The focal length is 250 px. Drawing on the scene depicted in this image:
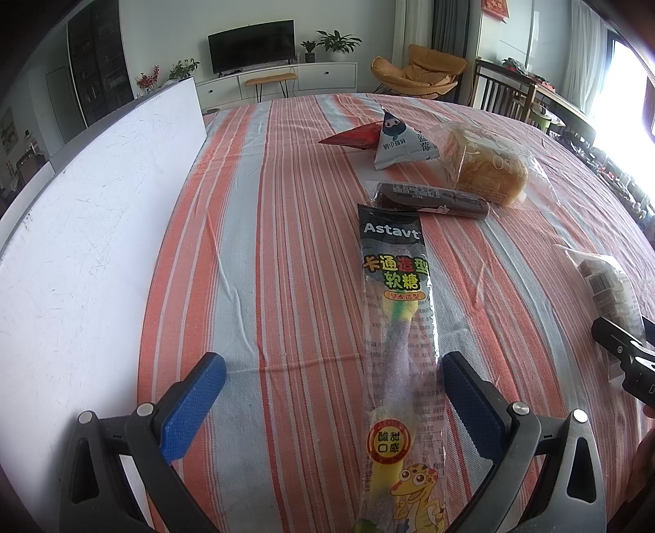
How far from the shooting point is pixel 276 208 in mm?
176

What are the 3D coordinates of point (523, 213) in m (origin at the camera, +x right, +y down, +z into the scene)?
(0.182, -0.064, 0.182)

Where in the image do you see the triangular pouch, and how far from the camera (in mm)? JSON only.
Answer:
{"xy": [403, 142], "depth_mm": 186}

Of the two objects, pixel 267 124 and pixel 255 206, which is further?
pixel 267 124

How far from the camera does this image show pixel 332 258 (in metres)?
0.147

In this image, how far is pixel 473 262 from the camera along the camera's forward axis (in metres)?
0.145

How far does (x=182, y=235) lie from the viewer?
0.535ft

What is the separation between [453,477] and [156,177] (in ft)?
0.867

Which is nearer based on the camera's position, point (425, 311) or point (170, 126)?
point (425, 311)

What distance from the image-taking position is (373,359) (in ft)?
0.364

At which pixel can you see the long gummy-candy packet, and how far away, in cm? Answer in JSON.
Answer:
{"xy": [399, 345], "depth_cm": 11.4}

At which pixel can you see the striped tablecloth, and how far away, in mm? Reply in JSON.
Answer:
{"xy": [287, 230], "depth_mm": 162}

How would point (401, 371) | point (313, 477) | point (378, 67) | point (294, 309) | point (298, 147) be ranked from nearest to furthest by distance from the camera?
point (313, 477), point (401, 371), point (294, 309), point (298, 147), point (378, 67)

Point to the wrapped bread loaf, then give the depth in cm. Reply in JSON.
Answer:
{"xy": [483, 172], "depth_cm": 16.3}

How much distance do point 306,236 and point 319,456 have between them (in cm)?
12.3

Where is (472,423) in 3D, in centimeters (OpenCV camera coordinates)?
(5.1, 5.1, 7.0)

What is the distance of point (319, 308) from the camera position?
0.419ft

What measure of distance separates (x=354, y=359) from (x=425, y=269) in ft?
0.201

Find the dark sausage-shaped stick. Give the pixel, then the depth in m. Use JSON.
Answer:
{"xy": [430, 199], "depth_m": 0.158}

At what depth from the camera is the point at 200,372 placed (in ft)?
0.283

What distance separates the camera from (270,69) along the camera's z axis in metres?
1.717

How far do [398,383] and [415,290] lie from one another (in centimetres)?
4.7

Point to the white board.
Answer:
(90, 213)
